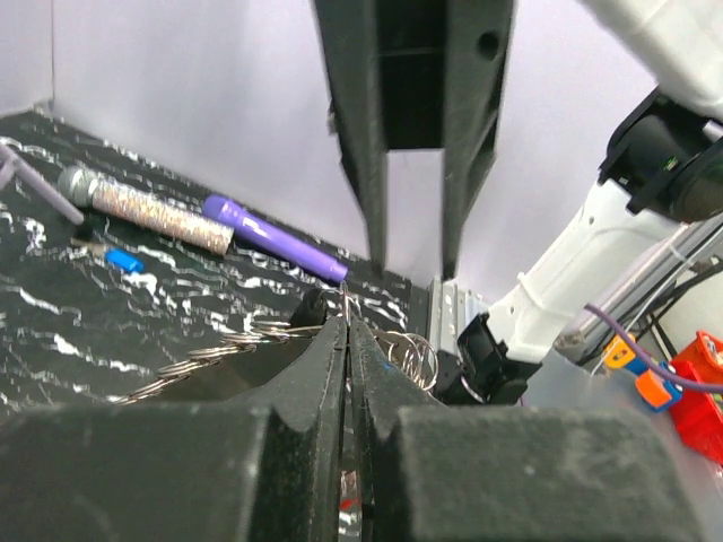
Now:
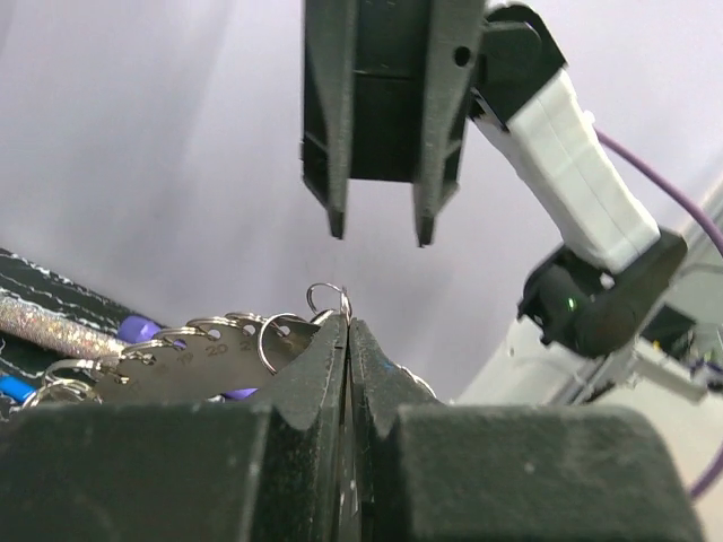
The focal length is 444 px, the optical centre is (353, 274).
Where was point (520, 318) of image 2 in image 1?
[602, 183]
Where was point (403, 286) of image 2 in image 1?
hidden
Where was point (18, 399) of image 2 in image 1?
[126, 268]
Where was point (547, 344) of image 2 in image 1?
[635, 211]
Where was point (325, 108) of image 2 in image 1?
moved
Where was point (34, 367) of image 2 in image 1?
[136, 241]
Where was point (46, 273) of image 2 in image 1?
[135, 159]
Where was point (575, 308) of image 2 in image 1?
[673, 168]
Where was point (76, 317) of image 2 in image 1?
[165, 198]
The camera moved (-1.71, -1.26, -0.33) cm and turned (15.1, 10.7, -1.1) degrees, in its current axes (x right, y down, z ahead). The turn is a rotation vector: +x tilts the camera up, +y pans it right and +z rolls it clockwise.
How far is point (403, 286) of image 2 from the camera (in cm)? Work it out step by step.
Same point in image 1: hidden, so can't triangulate
Estimated depth: about 72.5 cm
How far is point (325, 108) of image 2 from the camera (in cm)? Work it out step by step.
Same point in image 1: it moved, so can't triangulate
Estimated depth: about 17.5 cm
